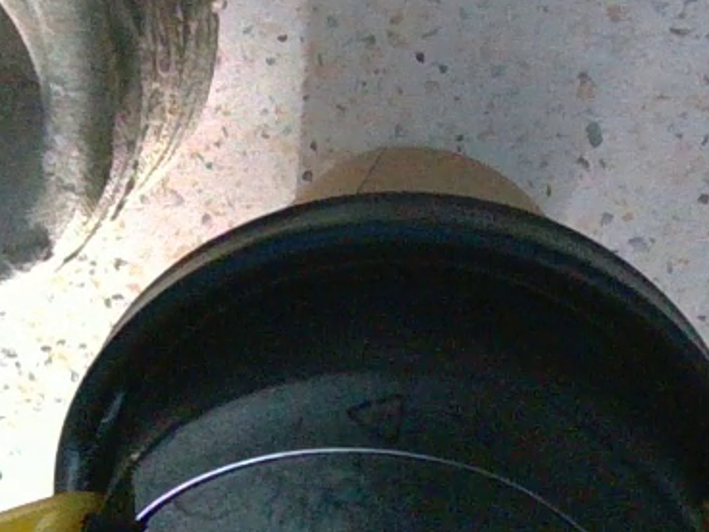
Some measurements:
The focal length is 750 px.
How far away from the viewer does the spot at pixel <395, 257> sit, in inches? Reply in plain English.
About 3.2 inches from the camera.
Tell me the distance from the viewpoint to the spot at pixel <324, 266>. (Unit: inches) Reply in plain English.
It's about 3.2 inches away.
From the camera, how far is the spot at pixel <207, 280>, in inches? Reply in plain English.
Estimated at 3.3 inches.
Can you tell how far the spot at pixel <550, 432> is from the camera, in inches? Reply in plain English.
I'd estimate 2.8 inches.
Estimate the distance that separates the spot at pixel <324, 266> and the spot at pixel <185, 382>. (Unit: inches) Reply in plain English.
The distance is about 0.8 inches.
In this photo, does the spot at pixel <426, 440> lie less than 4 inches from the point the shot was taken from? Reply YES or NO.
YES
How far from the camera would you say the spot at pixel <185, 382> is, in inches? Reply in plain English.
The camera is 3.2 inches from the spot at pixel <185, 382>.
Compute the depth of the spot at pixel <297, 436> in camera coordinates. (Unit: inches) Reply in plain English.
Approximately 2.9 inches.
